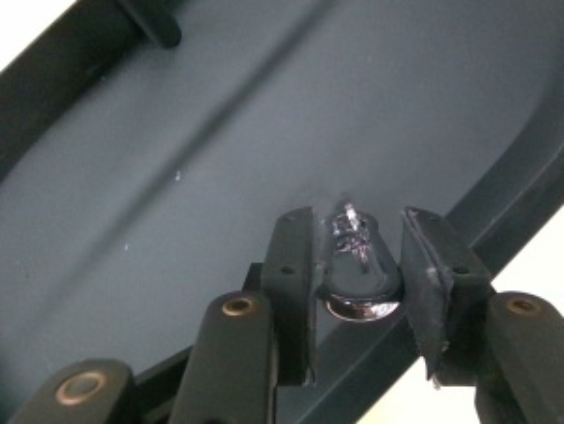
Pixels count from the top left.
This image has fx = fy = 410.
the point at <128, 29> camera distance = 15.5 cm
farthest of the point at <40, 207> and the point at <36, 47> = the point at <40, 207>
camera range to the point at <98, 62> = 15.7 cm
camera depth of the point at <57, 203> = 16.0 cm
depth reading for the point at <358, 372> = 15.5 cm
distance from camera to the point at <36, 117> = 15.5 cm
